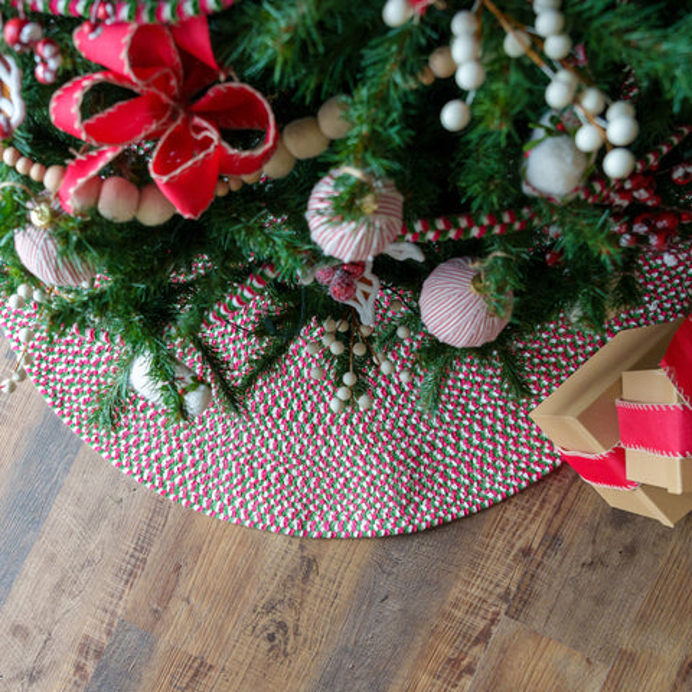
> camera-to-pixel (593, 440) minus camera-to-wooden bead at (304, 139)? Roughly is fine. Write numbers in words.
Nineteen inches.
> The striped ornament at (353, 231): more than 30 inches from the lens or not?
Yes.
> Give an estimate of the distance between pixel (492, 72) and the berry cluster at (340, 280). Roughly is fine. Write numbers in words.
Sixteen inches.
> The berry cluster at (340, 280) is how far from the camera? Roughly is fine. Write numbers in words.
Fifty-two inches.
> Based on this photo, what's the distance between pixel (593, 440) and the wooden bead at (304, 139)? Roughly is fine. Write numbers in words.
Twenty-eight inches.
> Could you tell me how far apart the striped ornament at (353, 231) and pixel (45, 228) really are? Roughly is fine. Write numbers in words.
Twelve inches.
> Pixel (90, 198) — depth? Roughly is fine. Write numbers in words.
Forty-one inches.
